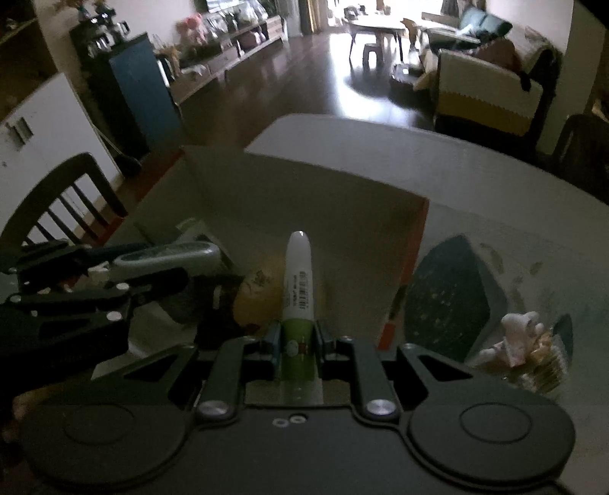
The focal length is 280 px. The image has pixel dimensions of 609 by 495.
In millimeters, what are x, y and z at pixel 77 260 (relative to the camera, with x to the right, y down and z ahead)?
(-146, -1, 146)

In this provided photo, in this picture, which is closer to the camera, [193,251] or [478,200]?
[193,251]

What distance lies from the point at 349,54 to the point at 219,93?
59.33 inches

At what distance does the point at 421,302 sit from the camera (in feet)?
0.914

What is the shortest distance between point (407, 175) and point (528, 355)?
29.1 cm

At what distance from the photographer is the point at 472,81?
3.883 ft

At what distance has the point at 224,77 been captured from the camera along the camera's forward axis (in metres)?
2.505

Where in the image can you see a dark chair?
(52, 185)

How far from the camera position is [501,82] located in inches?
42.50

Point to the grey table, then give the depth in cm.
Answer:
[495,183], 35.9 cm

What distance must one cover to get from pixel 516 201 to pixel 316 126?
0.363 meters

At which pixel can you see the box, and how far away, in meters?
[305,198], 0.286 meters

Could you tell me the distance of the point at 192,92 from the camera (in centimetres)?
205.0

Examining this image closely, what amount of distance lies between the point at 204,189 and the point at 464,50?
2.196 m

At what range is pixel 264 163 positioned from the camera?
0.881 ft

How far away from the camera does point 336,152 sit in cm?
42.2

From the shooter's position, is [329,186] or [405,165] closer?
[329,186]

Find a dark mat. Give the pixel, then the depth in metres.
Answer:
(449, 297), 0.276 metres

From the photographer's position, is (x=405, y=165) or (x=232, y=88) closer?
(x=405, y=165)

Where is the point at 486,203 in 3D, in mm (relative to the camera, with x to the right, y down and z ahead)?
(271, -84, 339)

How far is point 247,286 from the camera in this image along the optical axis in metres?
0.227
